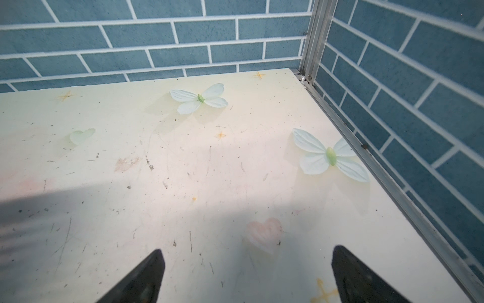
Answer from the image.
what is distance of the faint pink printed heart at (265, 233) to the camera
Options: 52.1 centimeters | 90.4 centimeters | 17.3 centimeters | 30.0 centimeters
17.3 centimeters
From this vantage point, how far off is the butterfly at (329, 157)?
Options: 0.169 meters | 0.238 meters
0.238 meters
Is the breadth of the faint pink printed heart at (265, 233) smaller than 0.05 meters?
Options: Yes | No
Yes
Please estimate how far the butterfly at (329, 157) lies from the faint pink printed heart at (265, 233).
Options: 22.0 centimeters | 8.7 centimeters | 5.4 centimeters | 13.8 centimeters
13.8 centimeters
